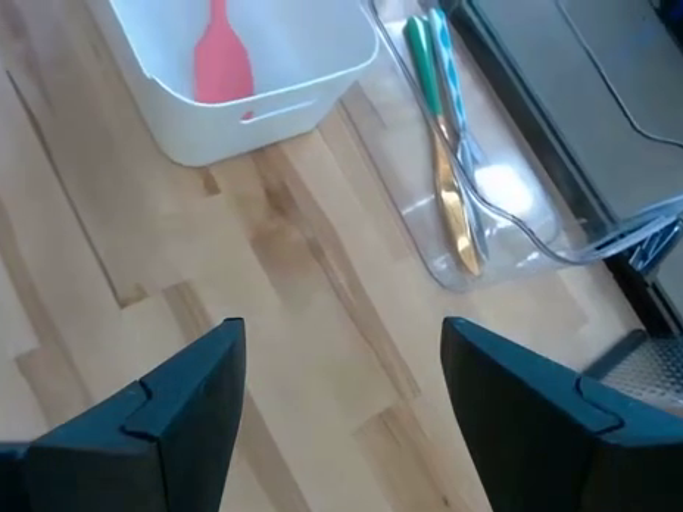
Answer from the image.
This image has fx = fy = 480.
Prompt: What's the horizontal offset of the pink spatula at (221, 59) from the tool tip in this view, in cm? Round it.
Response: 7 centimeters left

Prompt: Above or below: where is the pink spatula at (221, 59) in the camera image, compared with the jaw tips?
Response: above

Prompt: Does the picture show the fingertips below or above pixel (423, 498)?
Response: above

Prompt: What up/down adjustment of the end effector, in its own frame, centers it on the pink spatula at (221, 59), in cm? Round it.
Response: 7 centimeters up

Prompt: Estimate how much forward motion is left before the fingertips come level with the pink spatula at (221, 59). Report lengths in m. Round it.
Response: 0.25 meters

